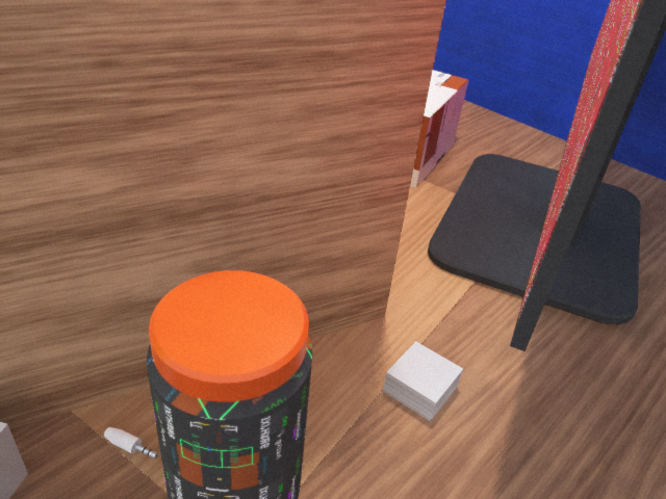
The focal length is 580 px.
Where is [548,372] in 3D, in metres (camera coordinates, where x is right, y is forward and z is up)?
(0.150, 0.406, -0.086)

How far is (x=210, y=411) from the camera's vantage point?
0.224 m

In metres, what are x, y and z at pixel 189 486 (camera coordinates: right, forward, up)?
(-0.063, 0.258, -0.105)

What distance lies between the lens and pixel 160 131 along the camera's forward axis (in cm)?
27.0

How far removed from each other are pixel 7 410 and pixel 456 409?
265mm

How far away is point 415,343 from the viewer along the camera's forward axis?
0.392m

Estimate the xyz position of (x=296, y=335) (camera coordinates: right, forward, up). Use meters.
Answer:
(-0.015, 0.234, -0.034)

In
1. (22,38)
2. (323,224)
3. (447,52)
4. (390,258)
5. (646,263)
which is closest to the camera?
(22,38)

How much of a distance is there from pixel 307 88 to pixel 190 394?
158 millimetres

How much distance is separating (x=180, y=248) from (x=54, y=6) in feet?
0.435

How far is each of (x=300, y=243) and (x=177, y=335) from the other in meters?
0.135

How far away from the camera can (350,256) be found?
0.379 metres

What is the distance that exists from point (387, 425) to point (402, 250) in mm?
181

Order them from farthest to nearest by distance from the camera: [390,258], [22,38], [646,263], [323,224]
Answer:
[646,263], [390,258], [323,224], [22,38]

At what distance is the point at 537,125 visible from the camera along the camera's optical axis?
79.3 cm

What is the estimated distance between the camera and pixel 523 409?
0.379m

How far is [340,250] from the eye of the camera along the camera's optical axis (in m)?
0.371

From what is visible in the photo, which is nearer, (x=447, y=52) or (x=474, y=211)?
(x=474, y=211)

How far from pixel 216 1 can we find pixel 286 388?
16.5 centimetres

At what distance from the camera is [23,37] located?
223 millimetres

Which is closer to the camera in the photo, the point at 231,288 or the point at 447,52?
the point at 231,288

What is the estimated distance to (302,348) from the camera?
0.767ft
